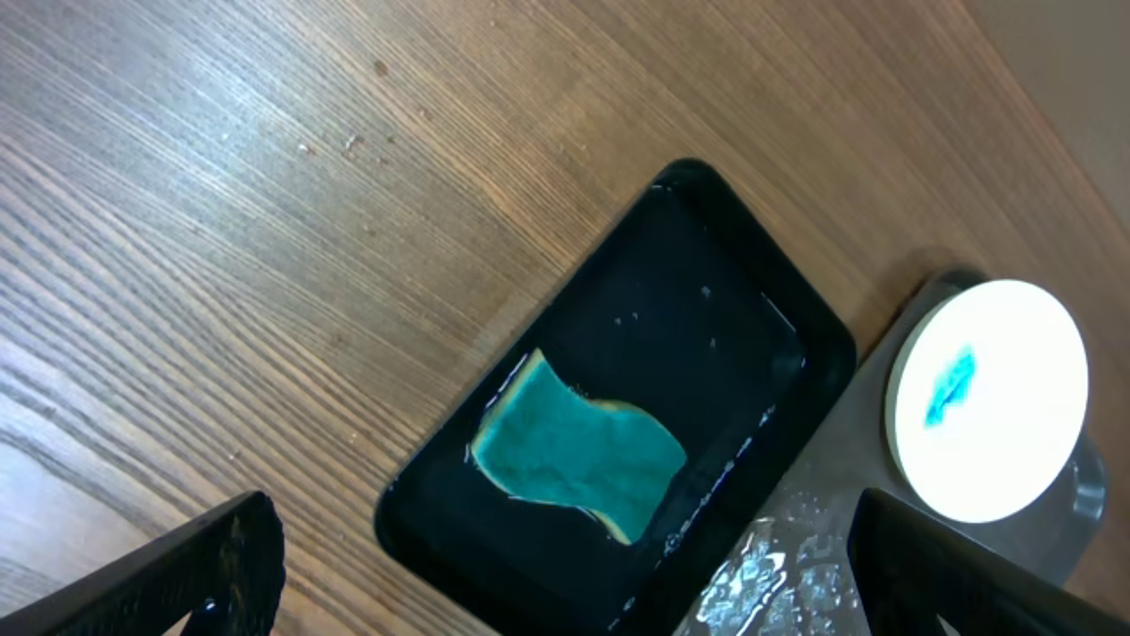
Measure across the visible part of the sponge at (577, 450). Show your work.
Actual span ≈ 7.0 cm
Edge pixels: (546, 504), (605, 402)
Span in pixels = sqrt((605 - 546)^2 + (504 - 402)^2) = 118 px
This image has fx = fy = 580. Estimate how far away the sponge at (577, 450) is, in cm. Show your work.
Depth = focal length * actual span / span in pixels = 580 * 7.0 / 118 = 34.4 cm
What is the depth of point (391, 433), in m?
0.312
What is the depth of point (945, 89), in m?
0.445
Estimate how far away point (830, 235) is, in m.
0.410
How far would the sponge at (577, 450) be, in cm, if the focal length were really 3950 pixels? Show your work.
Depth = focal length * actual span / span in pixels = 3950 * 7.0 / 118 = 234.3 cm
